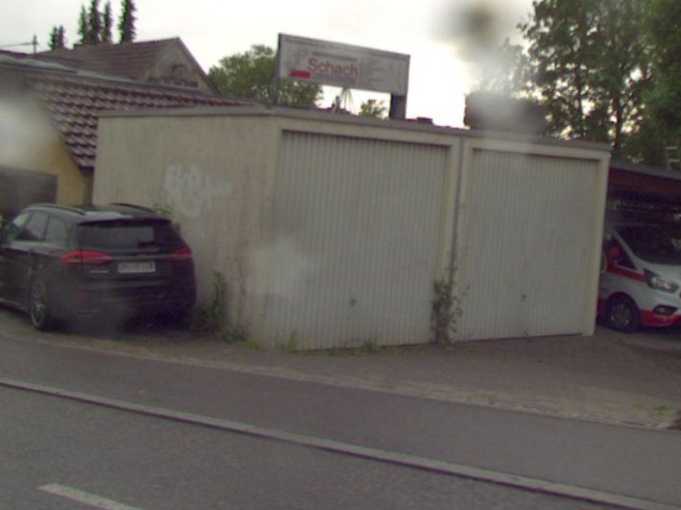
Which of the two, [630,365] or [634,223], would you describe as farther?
[634,223]

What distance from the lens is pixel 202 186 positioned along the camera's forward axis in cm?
1271

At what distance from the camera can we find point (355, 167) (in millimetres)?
12142

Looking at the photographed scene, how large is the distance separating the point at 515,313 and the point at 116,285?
19.1 ft

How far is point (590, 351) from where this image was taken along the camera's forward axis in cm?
1405

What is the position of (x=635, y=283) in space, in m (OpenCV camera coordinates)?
(5.28, 0.48, 17.09)

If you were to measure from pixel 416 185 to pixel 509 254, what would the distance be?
1.98 meters

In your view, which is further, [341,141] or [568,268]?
[568,268]

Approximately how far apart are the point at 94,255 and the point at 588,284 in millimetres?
7506

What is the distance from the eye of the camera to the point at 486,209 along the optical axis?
1344 centimetres

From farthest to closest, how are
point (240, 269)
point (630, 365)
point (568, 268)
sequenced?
point (568, 268), point (630, 365), point (240, 269)

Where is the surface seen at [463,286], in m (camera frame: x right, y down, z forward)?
(1.72, 0.43, 13.39)

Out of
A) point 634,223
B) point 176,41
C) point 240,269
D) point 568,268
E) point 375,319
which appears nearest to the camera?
point 240,269

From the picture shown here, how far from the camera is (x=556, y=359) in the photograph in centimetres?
1307

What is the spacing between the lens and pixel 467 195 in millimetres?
13145

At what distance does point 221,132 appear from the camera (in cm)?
1225

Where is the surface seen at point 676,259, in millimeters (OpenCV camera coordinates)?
(6140, 85, 17409)

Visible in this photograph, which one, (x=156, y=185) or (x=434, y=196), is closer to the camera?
(x=434, y=196)

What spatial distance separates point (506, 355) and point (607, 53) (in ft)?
90.7

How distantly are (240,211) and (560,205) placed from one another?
5.10 metres

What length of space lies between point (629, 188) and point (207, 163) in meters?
8.20

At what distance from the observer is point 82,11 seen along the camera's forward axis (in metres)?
61.7

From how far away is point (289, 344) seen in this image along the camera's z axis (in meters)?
11.8
